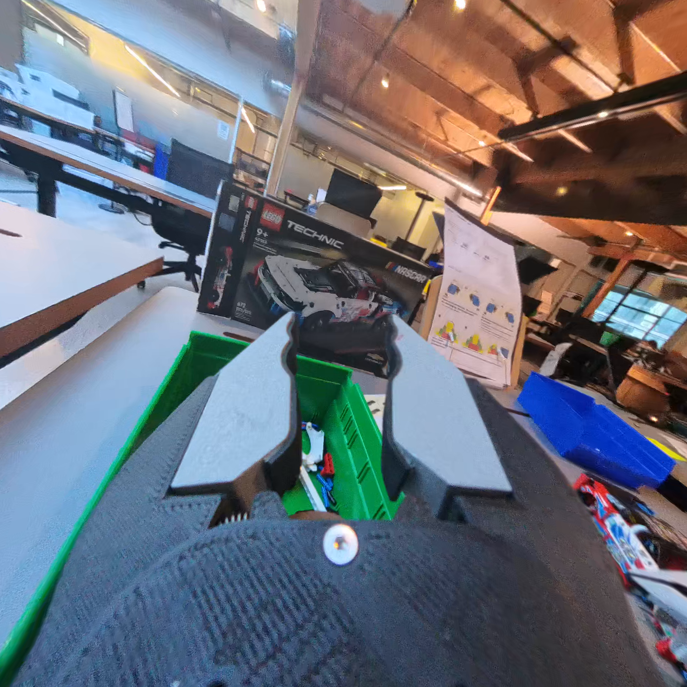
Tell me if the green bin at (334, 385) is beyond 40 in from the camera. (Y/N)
N

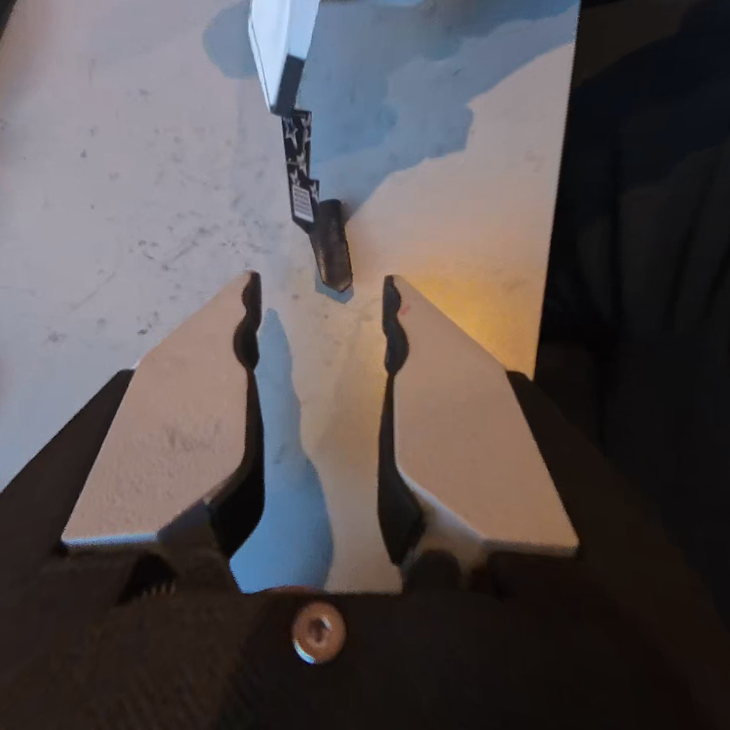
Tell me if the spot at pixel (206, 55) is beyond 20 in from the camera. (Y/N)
N

